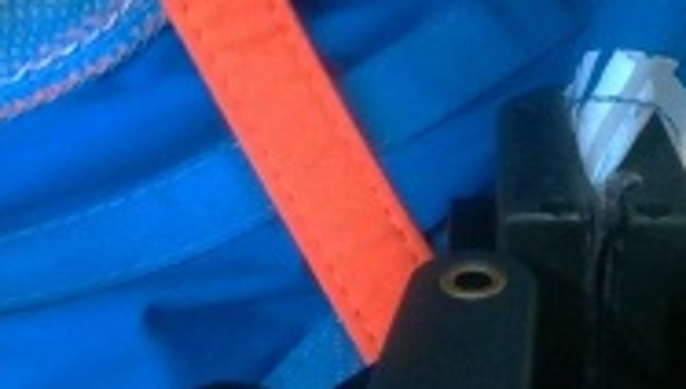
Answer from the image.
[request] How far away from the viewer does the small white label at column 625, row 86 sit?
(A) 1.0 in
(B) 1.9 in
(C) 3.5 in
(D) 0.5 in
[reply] C
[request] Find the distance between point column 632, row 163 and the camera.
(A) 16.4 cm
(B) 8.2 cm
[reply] B
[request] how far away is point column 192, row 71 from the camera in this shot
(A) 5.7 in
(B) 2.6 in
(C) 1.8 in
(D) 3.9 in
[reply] D
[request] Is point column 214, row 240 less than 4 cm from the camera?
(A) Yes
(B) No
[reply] B
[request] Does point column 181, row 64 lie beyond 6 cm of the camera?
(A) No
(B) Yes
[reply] B
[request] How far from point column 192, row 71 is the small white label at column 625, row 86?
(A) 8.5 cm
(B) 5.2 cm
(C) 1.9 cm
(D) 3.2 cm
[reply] B
